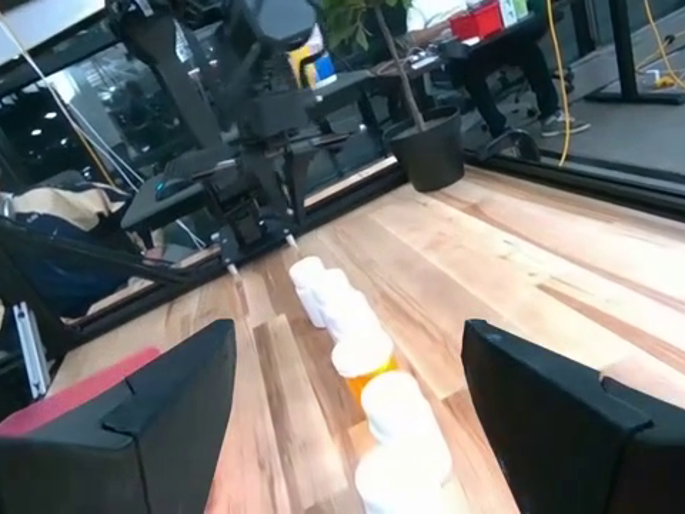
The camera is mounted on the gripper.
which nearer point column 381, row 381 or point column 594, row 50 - point column 381, row 381
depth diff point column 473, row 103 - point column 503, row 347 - 290 cm
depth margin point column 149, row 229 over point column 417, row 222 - 55 cm
